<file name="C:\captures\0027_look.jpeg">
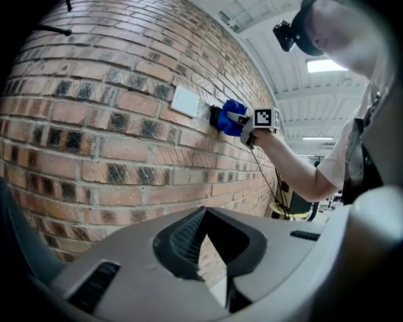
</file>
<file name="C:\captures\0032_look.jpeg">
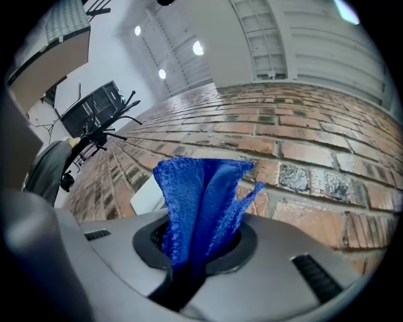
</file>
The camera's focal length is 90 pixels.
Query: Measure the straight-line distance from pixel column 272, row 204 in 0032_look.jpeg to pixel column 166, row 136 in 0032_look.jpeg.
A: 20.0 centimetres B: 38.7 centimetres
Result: B
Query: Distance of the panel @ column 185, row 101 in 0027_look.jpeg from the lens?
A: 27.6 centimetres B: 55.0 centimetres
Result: A
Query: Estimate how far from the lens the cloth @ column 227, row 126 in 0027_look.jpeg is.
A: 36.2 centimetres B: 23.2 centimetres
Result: A
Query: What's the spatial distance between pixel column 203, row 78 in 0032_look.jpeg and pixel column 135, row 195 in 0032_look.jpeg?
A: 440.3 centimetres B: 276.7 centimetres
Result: A
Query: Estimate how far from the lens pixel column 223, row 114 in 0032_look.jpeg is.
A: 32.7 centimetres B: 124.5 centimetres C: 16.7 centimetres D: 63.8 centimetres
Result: A
